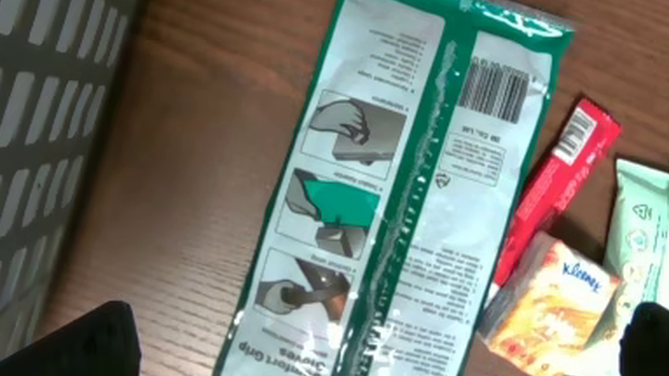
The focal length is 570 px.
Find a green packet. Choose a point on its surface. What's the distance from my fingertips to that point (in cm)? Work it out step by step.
Where the fingertips would meet: at (373, 332), depth ≈ 9.5 cm
Green packet: at (341, 361), depth ≈ 31.9 cm
Forward = object depth − fingertip depth = 31.9 − 9.5 = 22.4 cm
Right of the fingertips ≈ -2.0 cm
Down from the fingertips ≈ 9.5 cm
Distance = √(forward² + right² + down²) = √(22.4² + (-2.0)² + 9.5²) = 24.4 cm
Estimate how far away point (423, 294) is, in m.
0.321
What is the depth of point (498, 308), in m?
0.322
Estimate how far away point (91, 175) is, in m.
0.328
